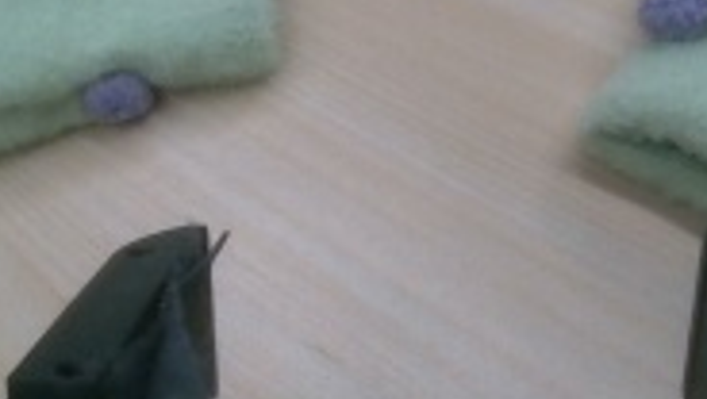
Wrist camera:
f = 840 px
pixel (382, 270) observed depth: 162 mm
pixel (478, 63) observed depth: 192 mm
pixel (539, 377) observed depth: 145 mm
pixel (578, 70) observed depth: 187 mm
